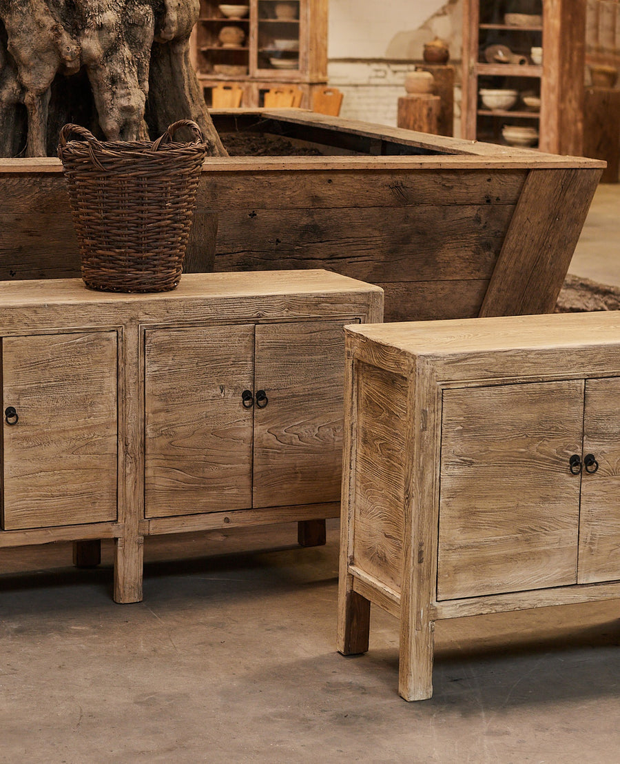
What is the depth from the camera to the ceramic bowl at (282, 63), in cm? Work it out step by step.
Edge pixels: (269, 62), (298, 64)
Physical size across the line of sight ≈ 26.8 cm
Size in pixels = √((298 - 269)² + (64 - 62)²) = 29 px
Focal length ≈ 1180 px
Depth = focal length × physical size / size in pixels = 1180 × 26.8 / 29 = 1090.5 cm
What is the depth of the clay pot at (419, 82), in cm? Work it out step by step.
Edge pixels: (404, 82), (434, 82)
Physical size across the line of sight ≈ 22.3 cm
Size in pixels = 434 - 404 = 30 px
Depth = focal length × physical size / size in pixels = 1180 × 22.3 / 30 = 877.1 cm
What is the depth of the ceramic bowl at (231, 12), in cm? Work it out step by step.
Edge pixels: (219, 9), (248, 10)
Physical size across the line of sight ≈ 27.2 cm
Size in pixels = √((248 - 219)² + (10 - 9)²) = 29 px
Depth = focal length × physical size / size in pixels = 1180 × 27.2 / 29 = 1106.8 cm
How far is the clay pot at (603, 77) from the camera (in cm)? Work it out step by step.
Edge pixels: (590, 75), (618, 75)
Physical size across the line of sight ≈ 23.5 cm
Size in pixels = 618 - 590 = 28 px
Depth = focal length × physical size / size in pixels = 1180 × 23.5 / 28 = 990.4 cm
